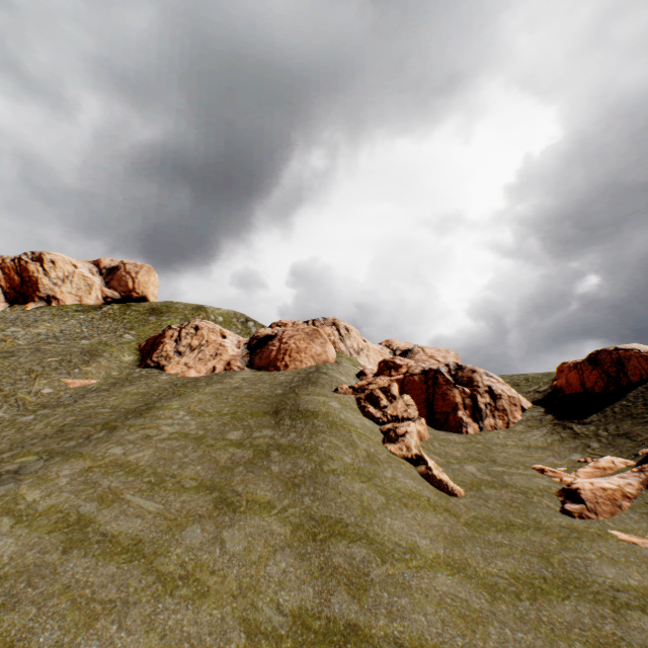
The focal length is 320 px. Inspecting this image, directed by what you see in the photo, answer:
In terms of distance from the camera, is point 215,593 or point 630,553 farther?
point 630,553

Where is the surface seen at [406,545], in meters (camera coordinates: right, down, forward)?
(2.76, 7.40, 10.84)

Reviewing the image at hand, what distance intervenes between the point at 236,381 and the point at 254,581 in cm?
1973

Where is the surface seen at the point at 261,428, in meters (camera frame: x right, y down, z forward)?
(-3.38, 5.69, 17.59)

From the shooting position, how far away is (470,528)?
12.3 metres

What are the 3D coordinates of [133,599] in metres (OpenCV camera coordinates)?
(-4.82, 6.97, 8.18)

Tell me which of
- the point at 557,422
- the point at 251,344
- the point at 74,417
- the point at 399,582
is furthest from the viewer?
the point at 251,344

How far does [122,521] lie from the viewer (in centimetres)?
1077

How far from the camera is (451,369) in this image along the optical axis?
1120 inches

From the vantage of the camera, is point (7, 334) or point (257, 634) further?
point (7, 334)

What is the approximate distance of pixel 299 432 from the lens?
17.0 m

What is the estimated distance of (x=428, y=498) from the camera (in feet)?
45.1

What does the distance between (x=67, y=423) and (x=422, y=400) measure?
2438cm

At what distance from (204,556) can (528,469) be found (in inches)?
653

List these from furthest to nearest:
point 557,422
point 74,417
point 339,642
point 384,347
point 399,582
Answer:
point 384,347 → point 557,422 → point 74,417 → point 399,582 → point 339,642

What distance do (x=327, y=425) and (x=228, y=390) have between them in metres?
10.6

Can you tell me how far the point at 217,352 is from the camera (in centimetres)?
3522

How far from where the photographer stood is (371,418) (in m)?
20.7

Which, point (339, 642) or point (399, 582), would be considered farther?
point (399, 582)

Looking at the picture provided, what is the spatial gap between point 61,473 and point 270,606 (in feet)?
34.1

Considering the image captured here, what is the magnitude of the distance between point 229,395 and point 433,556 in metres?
17.1

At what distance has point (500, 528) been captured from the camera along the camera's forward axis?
1238 centimetres

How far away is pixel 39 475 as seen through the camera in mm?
13023
